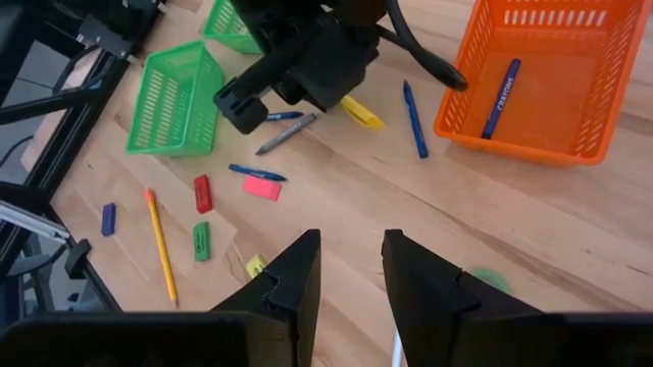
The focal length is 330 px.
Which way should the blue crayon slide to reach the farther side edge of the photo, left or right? left
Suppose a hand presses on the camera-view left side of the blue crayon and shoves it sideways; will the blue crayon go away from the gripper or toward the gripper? away from the gripper
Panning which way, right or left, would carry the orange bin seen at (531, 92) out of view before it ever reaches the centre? left
